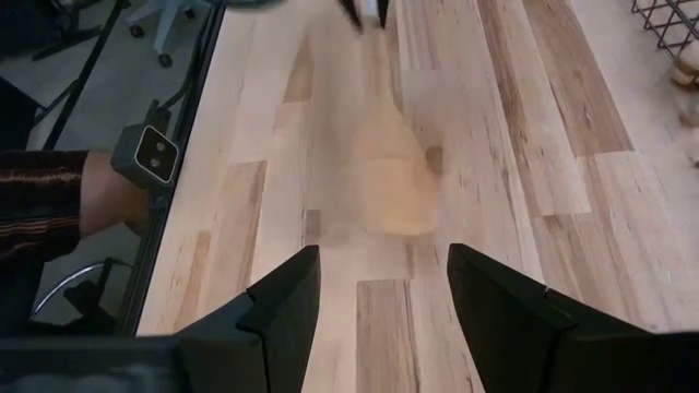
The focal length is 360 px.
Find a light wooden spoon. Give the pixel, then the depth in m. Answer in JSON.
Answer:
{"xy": [393, 180], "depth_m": 0.300}

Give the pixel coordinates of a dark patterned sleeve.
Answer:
(44, 197)

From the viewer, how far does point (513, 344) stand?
70 mm

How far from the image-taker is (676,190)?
0.252m

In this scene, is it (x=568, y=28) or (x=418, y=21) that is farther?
(x=418, y=21)

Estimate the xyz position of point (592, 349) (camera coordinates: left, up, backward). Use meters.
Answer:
(-0.034, -0.022, -0.051)

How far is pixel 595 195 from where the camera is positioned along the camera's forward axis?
26.1cm

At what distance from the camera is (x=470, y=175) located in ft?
0.950

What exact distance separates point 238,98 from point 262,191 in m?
0.127

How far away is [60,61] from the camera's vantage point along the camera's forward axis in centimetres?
210.2

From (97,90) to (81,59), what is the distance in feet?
1.243

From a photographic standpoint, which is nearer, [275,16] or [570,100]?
[570,100]

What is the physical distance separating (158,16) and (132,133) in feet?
7.505

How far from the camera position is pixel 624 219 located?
249 millimetres

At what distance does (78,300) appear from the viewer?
1.124m

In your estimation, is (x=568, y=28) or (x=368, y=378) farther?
(x=568, y=28)

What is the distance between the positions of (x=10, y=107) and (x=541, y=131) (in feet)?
7.940

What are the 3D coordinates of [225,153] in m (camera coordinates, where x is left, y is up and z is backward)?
(0.130, 0.043, -0.351)

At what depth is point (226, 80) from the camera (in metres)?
0.403
